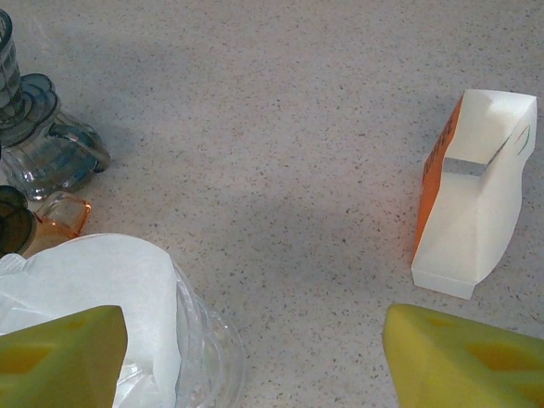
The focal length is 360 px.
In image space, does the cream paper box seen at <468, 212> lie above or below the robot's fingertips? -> Above.
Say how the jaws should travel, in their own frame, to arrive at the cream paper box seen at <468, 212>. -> 20.6 centimetres to the right, 9.9 centimetres down and 23.0 centimetres forward.
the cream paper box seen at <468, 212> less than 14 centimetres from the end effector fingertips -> No.
